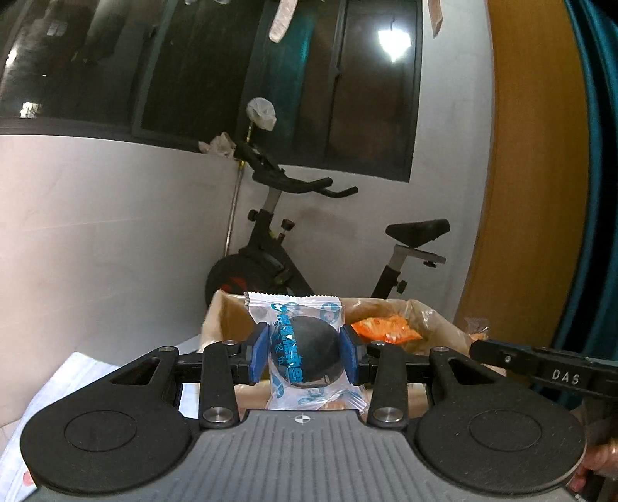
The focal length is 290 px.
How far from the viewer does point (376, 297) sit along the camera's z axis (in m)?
1.06

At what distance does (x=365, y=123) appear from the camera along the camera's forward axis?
1348 mm

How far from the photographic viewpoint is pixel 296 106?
5.158 ft

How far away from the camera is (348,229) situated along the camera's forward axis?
134.3 cm

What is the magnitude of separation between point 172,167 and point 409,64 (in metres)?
1.29

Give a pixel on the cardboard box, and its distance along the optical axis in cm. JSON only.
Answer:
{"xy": [228, 320], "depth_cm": 34.1}

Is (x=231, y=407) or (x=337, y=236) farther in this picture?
(x=337, y=236)

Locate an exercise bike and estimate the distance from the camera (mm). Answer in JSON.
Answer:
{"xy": [278, 251], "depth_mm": 1210}

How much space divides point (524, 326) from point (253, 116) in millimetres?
1601

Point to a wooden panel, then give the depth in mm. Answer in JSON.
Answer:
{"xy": [533, 193], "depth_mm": 535}

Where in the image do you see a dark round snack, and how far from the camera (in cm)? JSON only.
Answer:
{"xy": [307, 357], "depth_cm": 13.2}

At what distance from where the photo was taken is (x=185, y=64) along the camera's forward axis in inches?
44.08

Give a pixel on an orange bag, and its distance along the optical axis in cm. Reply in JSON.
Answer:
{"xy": [382, 328], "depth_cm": 30.7}

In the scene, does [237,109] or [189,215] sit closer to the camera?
[189,215]

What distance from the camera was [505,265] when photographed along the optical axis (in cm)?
59.6

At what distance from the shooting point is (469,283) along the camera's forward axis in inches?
26.55

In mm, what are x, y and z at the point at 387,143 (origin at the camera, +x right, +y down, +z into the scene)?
(397, -585, 1294)

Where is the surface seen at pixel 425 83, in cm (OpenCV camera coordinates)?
(57.0, -85.7, 110.2)

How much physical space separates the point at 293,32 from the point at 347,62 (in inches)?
22.50

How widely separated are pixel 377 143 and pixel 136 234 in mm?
1188

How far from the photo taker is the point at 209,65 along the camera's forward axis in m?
1.26

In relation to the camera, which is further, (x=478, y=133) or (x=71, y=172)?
(x=478, y=133)
